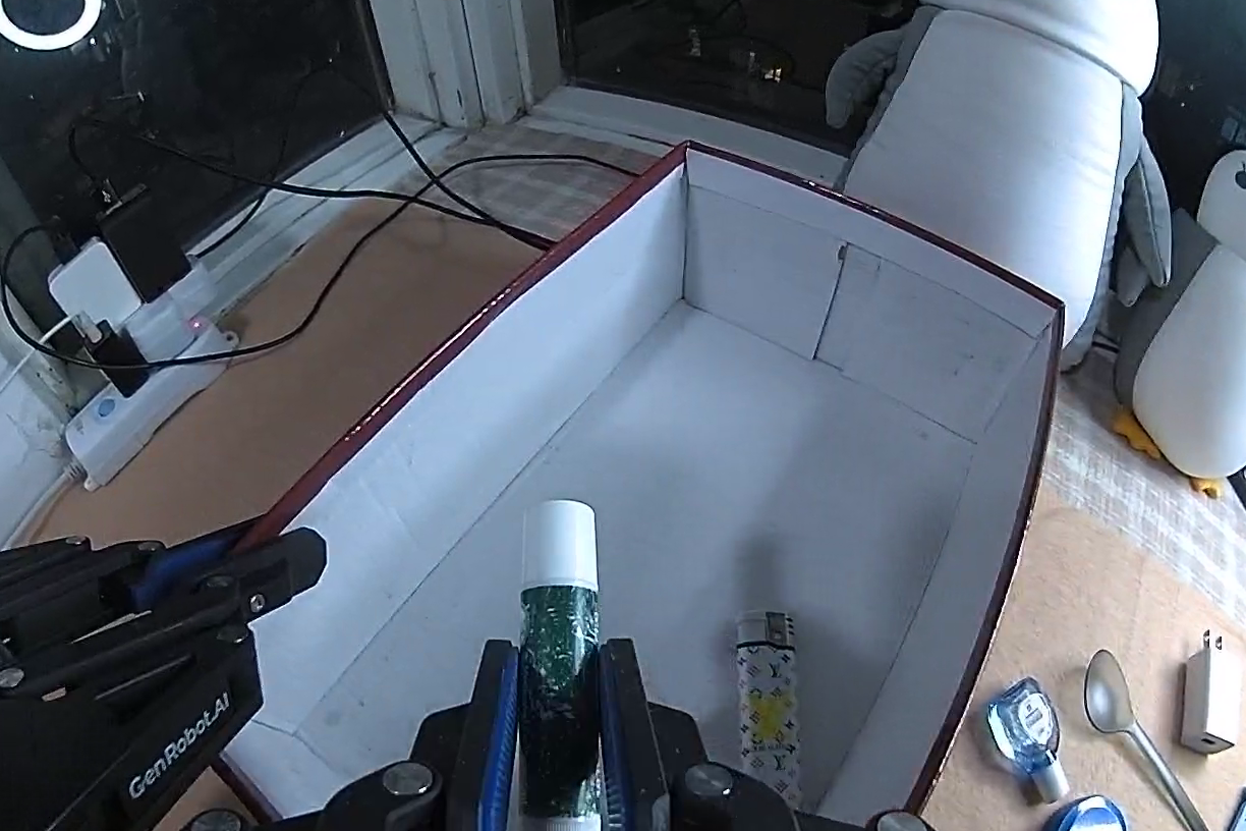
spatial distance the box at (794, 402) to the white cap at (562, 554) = 217 millimetres
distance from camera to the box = 300 millimetres
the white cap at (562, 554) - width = 15 millimetres
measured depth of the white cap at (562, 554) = 129 millimetres
